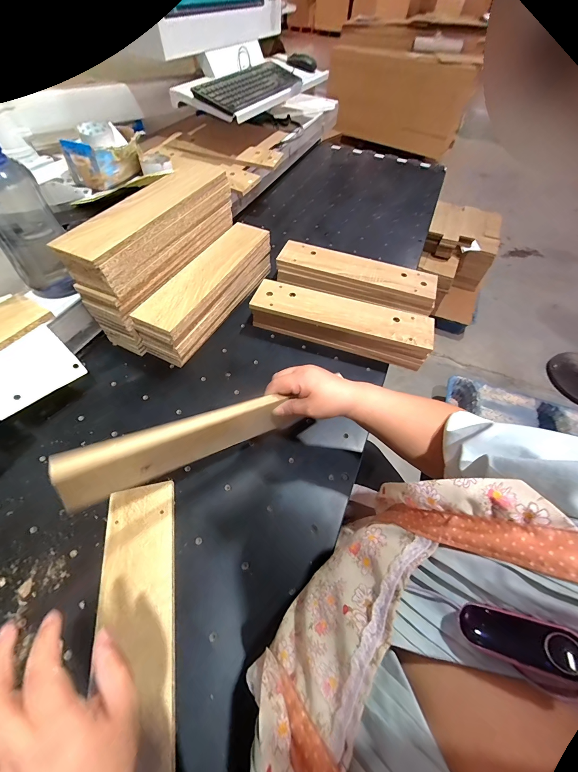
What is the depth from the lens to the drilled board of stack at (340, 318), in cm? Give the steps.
Edge pixels: (252, 298), (433, 341)
Actual size parallel to the image plane ≈ 38.2 cm
Size in the image = √((433 - 252)² + (341 - 298)²) = 186 px
Focal length ≈ 290 px
Distance = focal length · actual size / size in the image = 290 · 38.2 / 186 = 59.6 cm
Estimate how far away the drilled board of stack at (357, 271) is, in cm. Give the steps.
Edge pixels: (276, 257), (435, 294)
Actual size parallel to the image plane ≈ 39.4 cm
Size in the image = √((435 - 276)² + (294 - 257)²) = 163 px
Distance = focal length · actual size / size in the image = 290 · 39.4 / 163 = 70.1 cm
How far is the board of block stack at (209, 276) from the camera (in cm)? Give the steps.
Edge pixels: (141, 334), (262, 229)
Actual size parallel to the image plane ≈ 34.2 cm
Size in the image = √((262 - 141)² + (334 - 229)²) = 160 px
Distance = focal length · actual size / size in the image = 290 · 34.2 / 160 = 62.0 cm
